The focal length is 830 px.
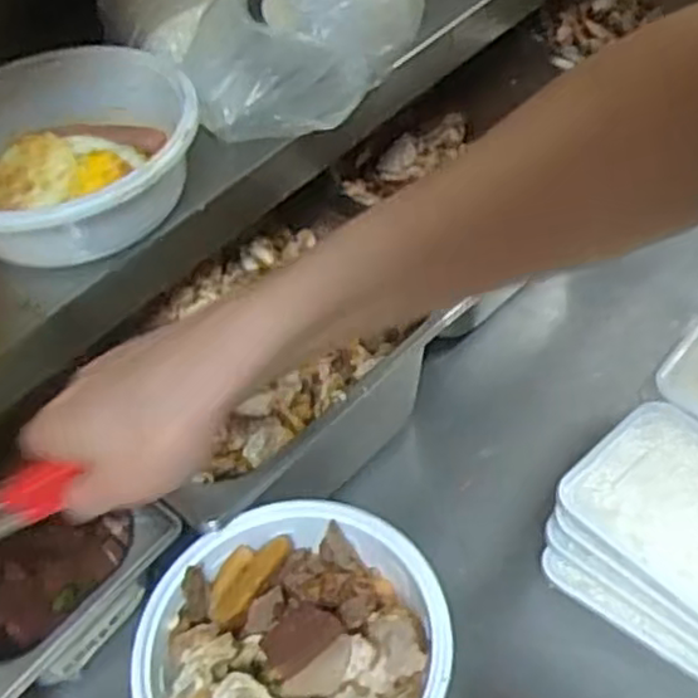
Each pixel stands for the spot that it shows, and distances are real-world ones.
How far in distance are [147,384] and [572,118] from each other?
19.3 centimetres

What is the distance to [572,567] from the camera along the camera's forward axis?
55.8cm

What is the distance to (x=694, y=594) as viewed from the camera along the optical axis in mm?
475

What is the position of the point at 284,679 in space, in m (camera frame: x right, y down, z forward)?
(-0.033, 0.173, 0.425)

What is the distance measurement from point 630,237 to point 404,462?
36.1cm

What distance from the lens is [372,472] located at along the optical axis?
0.660 meters

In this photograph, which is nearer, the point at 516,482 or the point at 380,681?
the point at 380,681

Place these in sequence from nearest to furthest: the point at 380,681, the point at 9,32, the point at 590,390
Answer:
the point at 380,681, the point at 9,32, the point at 590,390

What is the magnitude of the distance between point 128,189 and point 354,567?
10.00 inches

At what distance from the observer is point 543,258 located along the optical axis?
340mm

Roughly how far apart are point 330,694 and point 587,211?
0.267 meters

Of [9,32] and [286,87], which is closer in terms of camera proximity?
[286,87]

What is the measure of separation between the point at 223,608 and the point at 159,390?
19.4 centimetres

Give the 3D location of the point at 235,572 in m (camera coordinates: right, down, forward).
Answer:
(-0.068, 0.134, 0.490)

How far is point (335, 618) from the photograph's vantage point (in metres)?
0.440

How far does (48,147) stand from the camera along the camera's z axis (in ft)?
1.667

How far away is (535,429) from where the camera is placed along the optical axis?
69.6 cm

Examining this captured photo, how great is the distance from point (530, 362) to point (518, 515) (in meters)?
0.143

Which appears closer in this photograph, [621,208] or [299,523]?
[621,208]

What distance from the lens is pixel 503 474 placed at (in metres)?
0.671

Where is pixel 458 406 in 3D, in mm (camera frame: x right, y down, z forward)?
(93, 50, 701)

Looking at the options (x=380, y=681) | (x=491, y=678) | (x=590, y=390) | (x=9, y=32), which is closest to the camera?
(x=380, y=681)

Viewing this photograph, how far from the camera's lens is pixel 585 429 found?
0.698 m
